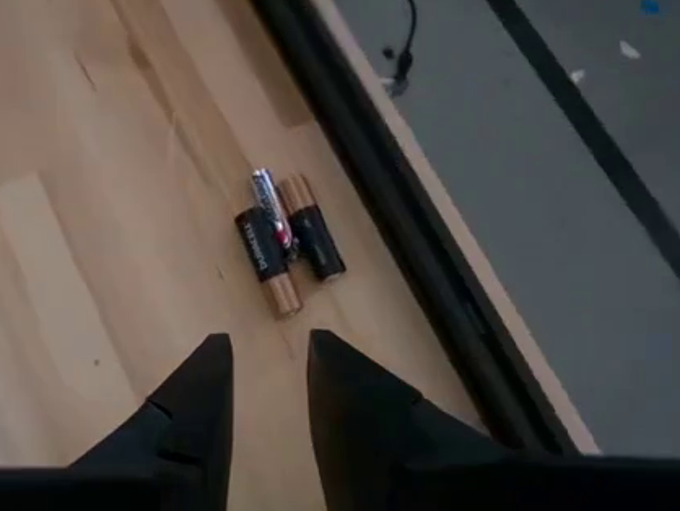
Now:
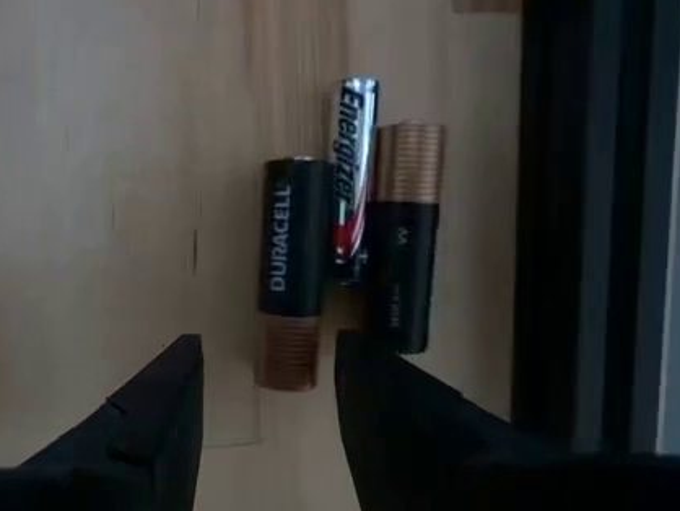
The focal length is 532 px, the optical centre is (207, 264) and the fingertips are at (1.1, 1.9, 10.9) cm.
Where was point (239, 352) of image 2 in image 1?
[260, 307]
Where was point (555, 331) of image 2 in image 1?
[400, 235]
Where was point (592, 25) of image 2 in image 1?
[342, 114]
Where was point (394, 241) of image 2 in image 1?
[305, 227]
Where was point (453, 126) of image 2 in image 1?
[306, 173]
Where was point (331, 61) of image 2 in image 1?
[242, 169]
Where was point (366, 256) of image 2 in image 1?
[297, 239]
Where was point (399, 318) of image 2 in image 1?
[324, 258]
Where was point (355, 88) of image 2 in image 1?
[258, 174]
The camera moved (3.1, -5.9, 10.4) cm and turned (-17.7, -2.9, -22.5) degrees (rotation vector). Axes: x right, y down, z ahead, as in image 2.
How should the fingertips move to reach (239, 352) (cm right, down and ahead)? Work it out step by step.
Match in image 1: (260, 307)
Lens distortion: small
Without the rotation = (260, 307) rotated by (17.7, 2.9, 22.5) degrees = (300, 168)
Parallax in y = 168 - 352 = -184 px
Pixels from centre = 168 - 264 = -96 px
Depth = (focal length · move down - pixels from centre · move ahead) / parallax = (532 · (-5.9) - (-96) · 10.4) / (-184) = (-3138.8 - (-998.4)) / (-184) = -2140.4 / (-184) = 11.6 cm
Right of the camera = (x - centre x) · depth / focal length = (239 - 207) · 11.6 / 532 = 0.7 cm
Down from the camera = (y - centre y) · depth / focal length = (352 - 264) · 11.6 / 532 = 1.9 cm
From the fingertips = (right, down, depth) - fingertips = (0.7, 1.9, 11.6) - (1.1, 1.9, 10.9) = (-0.4, 0.0, 0.7) cm
Between the fingers? maybe
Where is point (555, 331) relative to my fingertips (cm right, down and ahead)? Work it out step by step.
Match in image 1: (400, 235)
Lens distortion: small
Without the rotation = (400, 235) rotated by (17.7, 2.9, 22.5) degrees = (469, 154)
Parallax in y = 154 - 331 = -177 px
Pixels from centre = 154 - 264 = -110 px
Depth = (focal length · move down - pixels from centre · move ahead) / parallax = (532 · (-5.9) - (-110) · 10.4) / (-177) = (-3138.8 - (-1144)) / (-177) = -1994.8 / (-177) = 11.3 cm
Right of the camera = (x - centre x) · depth / focal length = (555 - 207) · 11.3 / 532 = 7.4 cm
Down from the camera = (y - centre y) · depth / focal length = (331 - 264) · 11.3 / 532 = 1.4 cm
From the fingertips = (right, down, depth) - fingertips = (7.4, 1.4, 11.3) - (1.1, 1.9, 10.9) = (6.3, -0.5, 0.4) cm
Between the fingers? no
